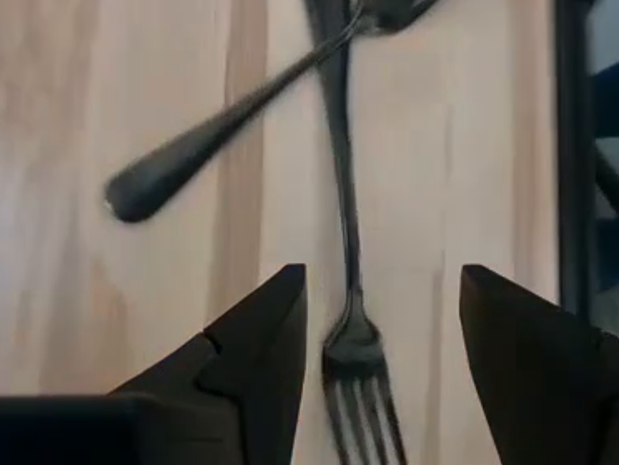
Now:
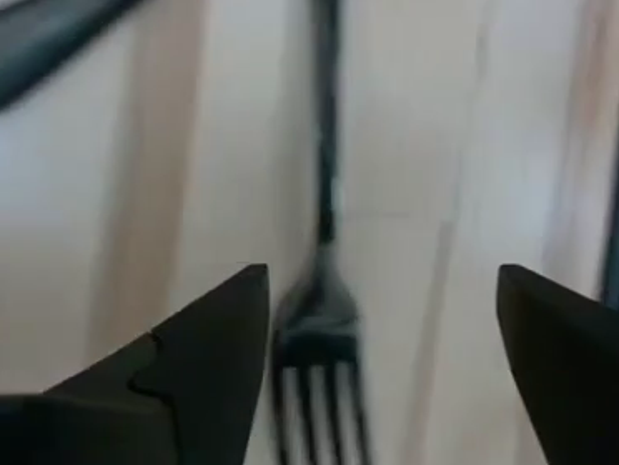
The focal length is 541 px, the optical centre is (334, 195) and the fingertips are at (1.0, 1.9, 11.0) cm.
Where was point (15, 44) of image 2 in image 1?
[159, 172]
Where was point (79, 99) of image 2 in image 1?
[192, 209]
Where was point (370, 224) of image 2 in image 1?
[383, 277]
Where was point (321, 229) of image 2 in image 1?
[349, 280]
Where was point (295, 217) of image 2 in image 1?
[333, 281]
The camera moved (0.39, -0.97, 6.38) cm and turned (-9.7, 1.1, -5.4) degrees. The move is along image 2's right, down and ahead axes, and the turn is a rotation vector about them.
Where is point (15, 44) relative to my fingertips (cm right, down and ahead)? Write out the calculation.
Same point in image 1: (159, 172)
Lens distortion: small
Without the rotation = (159, 172) rotated by (9.7, -1.1, 5.4) degrees = (150, 61)
Shift in x = 150 − 15 = 135 px
Pixels from centre = 150 − 334 = -184 px
Depth = (focal length × move right − pixels from centre × move ahead) / shift = (541 × 0.39 − (-184) × 6.38) / 135 = (210.99 − (-1173.92)) / 135 = 1384.91 / 135 = 10.3 cm
Right of the camera = (x − centre x) × depth / focal length = (15 − 334) × 10.3 / 541 = -6.1 cm
Down from the camera = (y − centre y) × depth / focal length = (44 − 195) × 10.3 / 541 = -2.9 cm
From the fingertips = (right, down, depth) − fingertips = (-6.1, -2.9, 10.3) − (1.0, 1.9, 11.0) = (-7.1, -4.8, -0.7) cm
Between the fingers? no
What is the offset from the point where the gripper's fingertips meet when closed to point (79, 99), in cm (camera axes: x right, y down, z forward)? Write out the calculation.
Same point in image 1: (192, 209)
Lens distortion: small
Without the rotation = (192, 209) rotated by (9.7, -1.1, 5.4) degrees = (183, 103)
Shift in x = 183 − 79 = 104 px
Pixels from centre = 183 − 334 = -151 px
Depth = (focal length × move right − pixels from centre × move ahead) / shift = (541 × 0.39 − (-151) × 6.38) / 104 = (210.99 − (-963.38)) / 104 = 1174.37 / 104 = 11.3 cm
Right of the camera = (x − centre x) × depth / focal length = (79 − 334) × 11.3 / 541 = -5.3 cm
Down from the camera = (y − centre y) × depth / focal length = (99 − 195) × 11.3 / 541 = -2.0 cm
From the fingertips = (right, down, depth) − fingertips = (-5.3, -2.0, 11.3) − (1.0, 1.9, 11.0) = (-6.3, -3.9, 0.3) cm
Between the fingers? no
